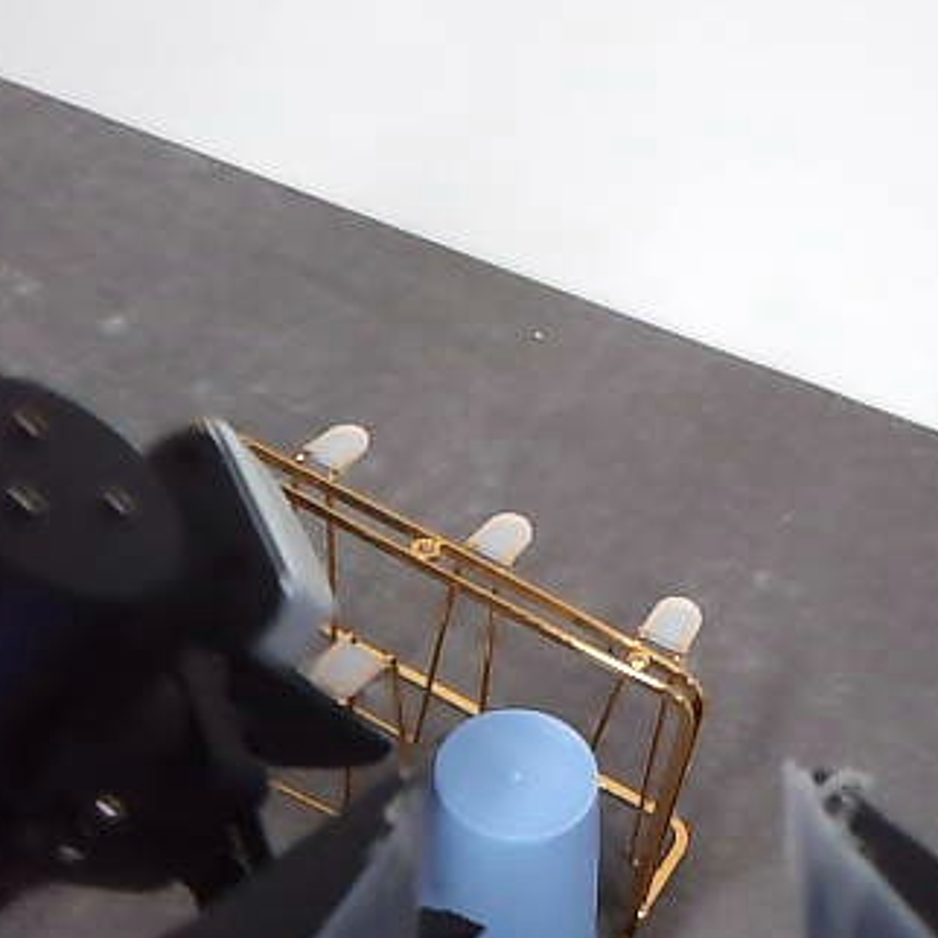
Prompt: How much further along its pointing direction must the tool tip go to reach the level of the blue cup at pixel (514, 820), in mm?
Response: 261 millimeters

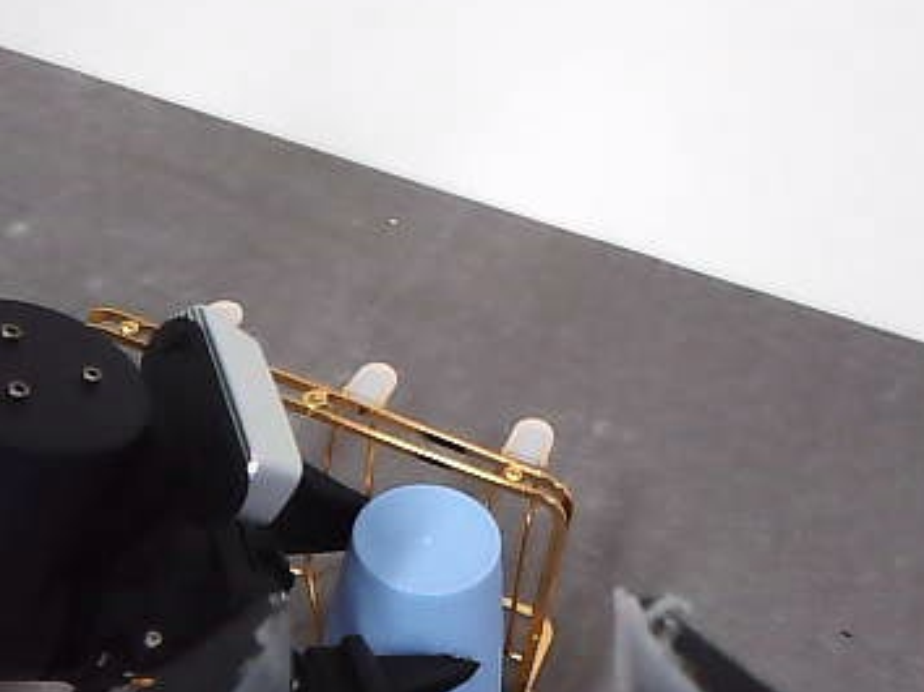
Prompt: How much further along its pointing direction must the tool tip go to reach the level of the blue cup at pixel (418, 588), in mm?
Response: 216 millimeters

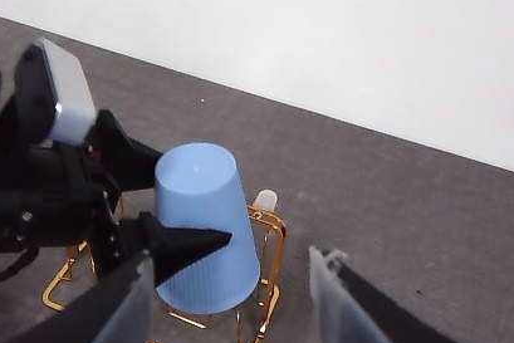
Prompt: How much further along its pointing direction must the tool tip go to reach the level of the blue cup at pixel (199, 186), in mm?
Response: 220 millimeters

